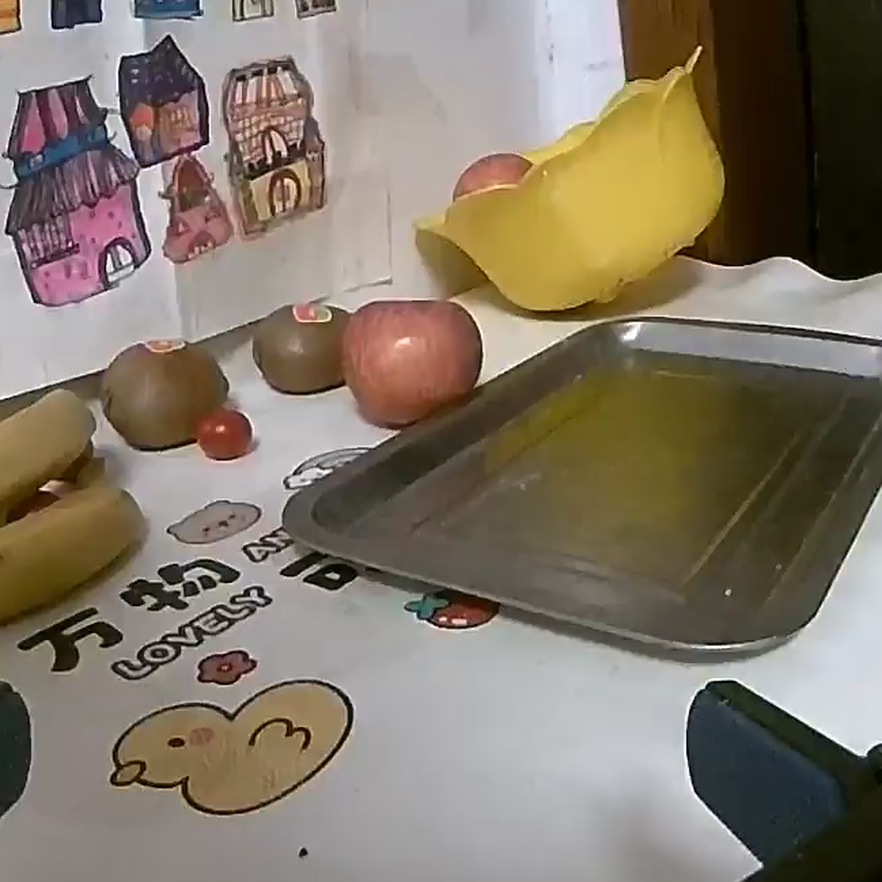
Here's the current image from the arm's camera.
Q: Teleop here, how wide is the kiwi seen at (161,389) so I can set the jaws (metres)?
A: 0.06 metres.
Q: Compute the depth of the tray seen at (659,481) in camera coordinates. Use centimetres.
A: 41 centimetres.
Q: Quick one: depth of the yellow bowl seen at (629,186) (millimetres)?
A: 559 millimetres.
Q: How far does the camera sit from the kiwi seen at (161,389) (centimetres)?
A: 49 centimetres.
